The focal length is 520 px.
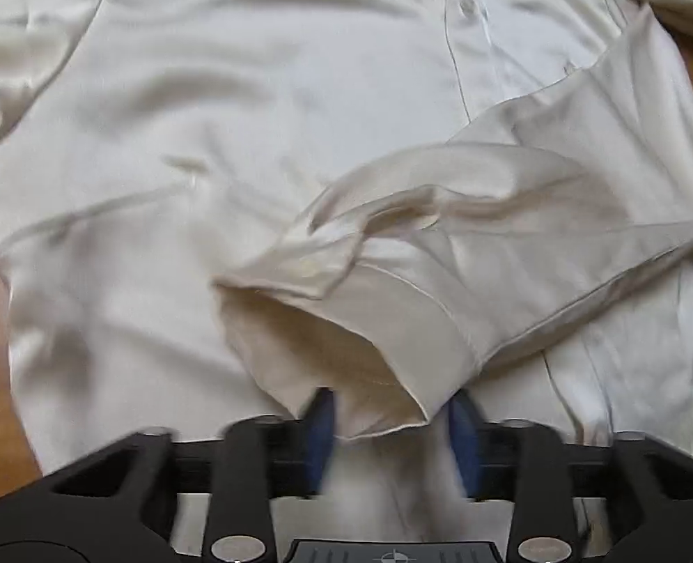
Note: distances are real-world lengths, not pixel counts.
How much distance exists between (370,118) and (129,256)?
0.390ft

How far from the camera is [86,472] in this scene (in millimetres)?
78

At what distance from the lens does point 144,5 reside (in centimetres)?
19.5

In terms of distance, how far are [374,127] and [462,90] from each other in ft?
0.204

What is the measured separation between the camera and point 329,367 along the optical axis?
166 millimetres

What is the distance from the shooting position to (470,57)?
26.2cm

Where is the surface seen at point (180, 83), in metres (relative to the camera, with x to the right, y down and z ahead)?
(-0.068, -0.079, 0.194)

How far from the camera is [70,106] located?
16.8 cm

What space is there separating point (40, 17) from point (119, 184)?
0.295ft

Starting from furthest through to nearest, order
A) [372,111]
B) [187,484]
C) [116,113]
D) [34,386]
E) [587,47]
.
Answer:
1. [587,47]
2. [372,111]
3. [116,113]
4. [34,386]
5. [187,484]

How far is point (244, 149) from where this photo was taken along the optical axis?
19.9 cm

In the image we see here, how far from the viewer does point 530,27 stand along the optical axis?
29.5cm

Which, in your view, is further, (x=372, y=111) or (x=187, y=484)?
(x=372, y=111)

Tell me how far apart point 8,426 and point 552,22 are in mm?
374

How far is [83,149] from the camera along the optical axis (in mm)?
170

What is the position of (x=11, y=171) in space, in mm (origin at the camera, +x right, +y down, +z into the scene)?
(-122, -38, 159)

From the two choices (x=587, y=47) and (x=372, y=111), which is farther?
(x=587, y=47)
